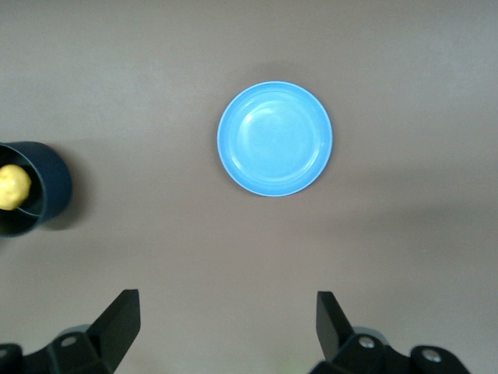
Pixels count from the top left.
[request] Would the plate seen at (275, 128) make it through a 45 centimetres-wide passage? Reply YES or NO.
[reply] YES.
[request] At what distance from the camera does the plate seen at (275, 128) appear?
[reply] 0.529 metres.
